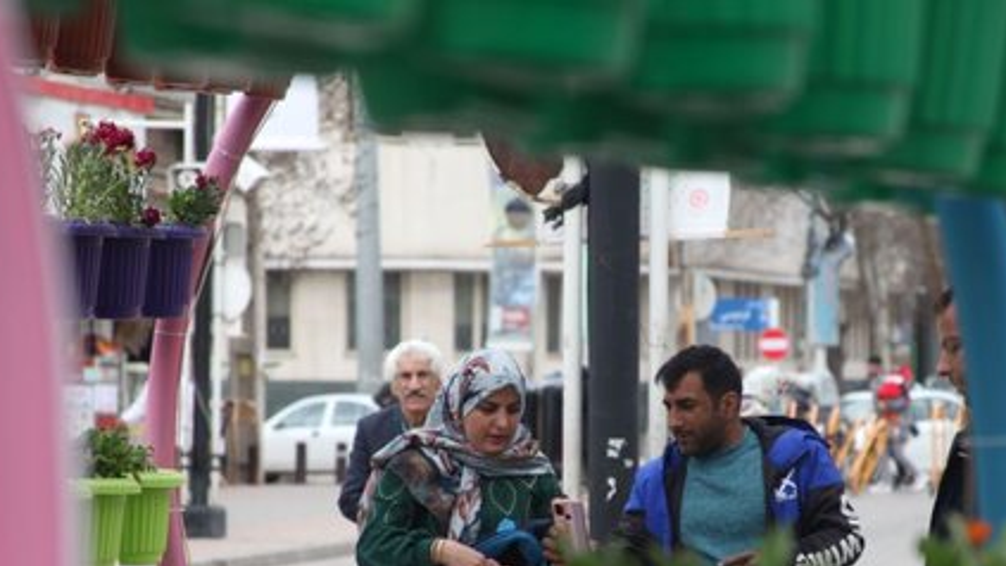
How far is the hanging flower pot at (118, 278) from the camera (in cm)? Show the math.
Edges: (128, 226), (117, 320)
Physical span ≈ 25.2 cm
Apparent span = √((128 − 117)² + (320 − 226)²) = 95 px
Focal length ≈ 6060 px
Depth = focal length × physical span / apparent span = 6060 × 25.2 / 95 = 1607.5 cm
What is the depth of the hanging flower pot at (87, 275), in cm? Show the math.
Edges: (87, 222), (87, 318)
Physical span ≈ 25.1 cm
Apparent span = 318 − 222 = 96 px
Depth = focal length × physical span / apparent span = 6060 × 25.1 / 96 = 1584.4 cm
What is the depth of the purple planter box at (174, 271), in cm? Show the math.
Edges: (179, 225), (168, 318)
Physical span ≈ 25.5 cm
Apparent span = √((179 − 168)² + (318 − 225)²) = 94 px
Depth = focal length × physical span / apparent span = 6060 × 25.5 / 94 = 1643.9 cm
